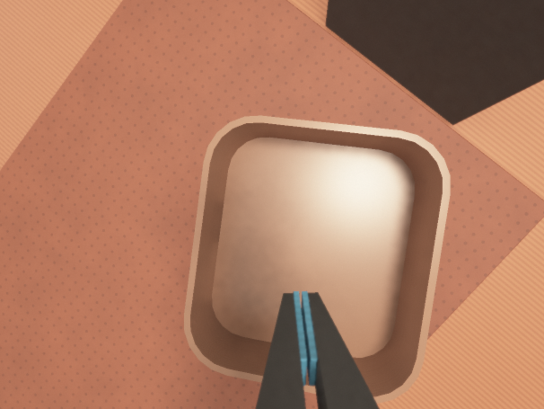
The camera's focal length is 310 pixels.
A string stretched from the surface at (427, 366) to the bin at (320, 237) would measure 38in.
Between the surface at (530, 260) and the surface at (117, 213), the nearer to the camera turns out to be the surface at (117, 213).
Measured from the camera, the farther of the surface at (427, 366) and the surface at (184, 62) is the surface at (427, 366).
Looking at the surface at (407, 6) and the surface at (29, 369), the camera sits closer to the surface at (29, 369).
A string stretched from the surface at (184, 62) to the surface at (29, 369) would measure 16in.
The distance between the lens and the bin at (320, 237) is 13in.
